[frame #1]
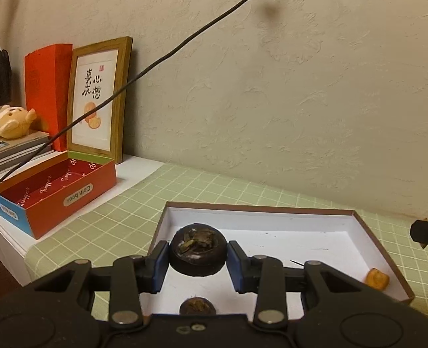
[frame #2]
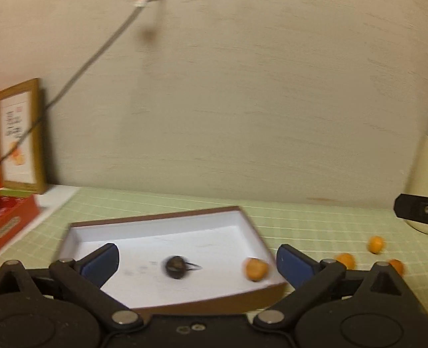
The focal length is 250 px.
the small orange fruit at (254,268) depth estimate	331 mm.
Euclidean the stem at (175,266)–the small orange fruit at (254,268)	115 mm.
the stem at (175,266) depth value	340 mm.
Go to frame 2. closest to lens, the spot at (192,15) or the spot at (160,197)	The spot at (192,15).
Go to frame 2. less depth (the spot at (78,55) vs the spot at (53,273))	The spot at (53,273).
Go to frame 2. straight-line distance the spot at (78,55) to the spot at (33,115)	211 mm.
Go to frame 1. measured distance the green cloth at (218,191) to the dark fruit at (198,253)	374 mm.
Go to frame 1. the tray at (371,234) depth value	329 mm.
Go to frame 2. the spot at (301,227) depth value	473 mm.
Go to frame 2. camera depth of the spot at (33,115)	554 mm.
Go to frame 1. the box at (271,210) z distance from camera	387 mm.
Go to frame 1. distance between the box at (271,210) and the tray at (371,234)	174 mm.
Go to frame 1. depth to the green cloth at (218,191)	510 mm.
